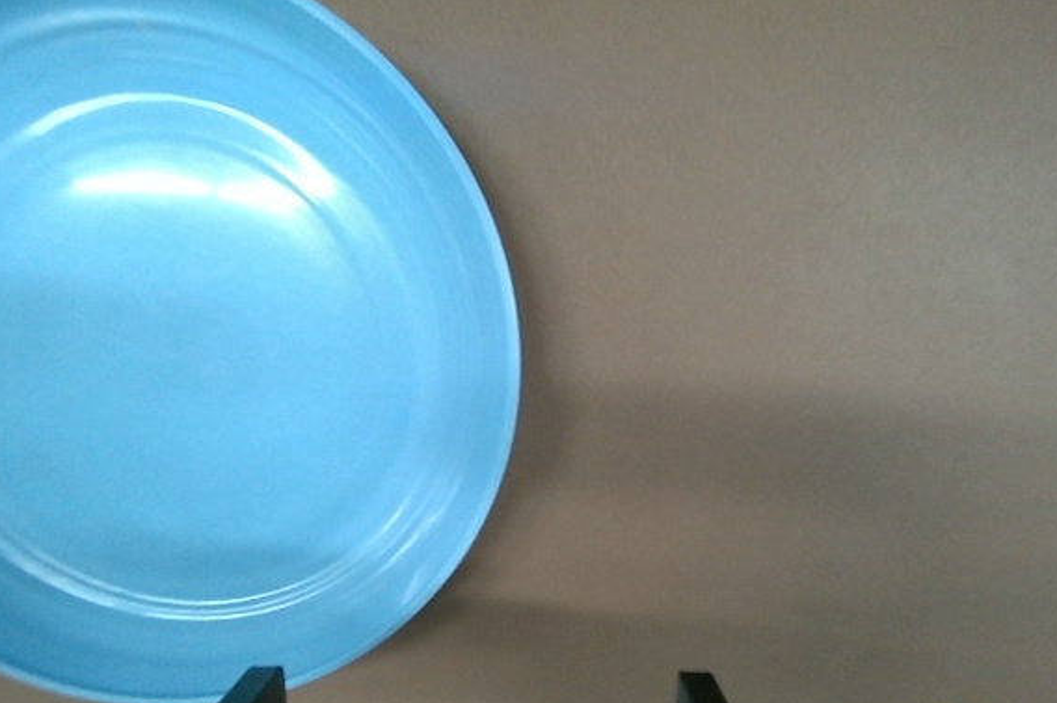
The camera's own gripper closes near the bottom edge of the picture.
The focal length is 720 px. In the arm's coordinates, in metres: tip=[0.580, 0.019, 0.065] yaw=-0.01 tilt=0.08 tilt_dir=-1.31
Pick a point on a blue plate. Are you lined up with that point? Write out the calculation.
Blue plate: pixel (226, 324)
Where the gripper would land: (493, 583)
Error right in the picture ~ -0.072 m
Error up in the picture ~ 0.082 m
Picture right, in the arm's axes = (cos(yaw), sin(yaw)) = (cos(-0.01), sin(-0.01)) = (1.000, -0.010)
Picture up, in the arm's axes = (-sin(yaw), cos(yaw)) = (0.010, 1.000)
Move = error right * picture right + error up * picture up = -0.072 * (1.000, -0.010) + 0.082 * (0.010, 1.000) = (-0.071, 0.083) m
New position = tip + move = (0.580, 0.019) + (-0.071, 0.083) = (0.509, 0.102) m
Length of the move = sqrt((-0.071)**2 + 0.083**2) = 0.109 m
Lined up (within 0.02 m)? 0.109 >= 0.02, so no
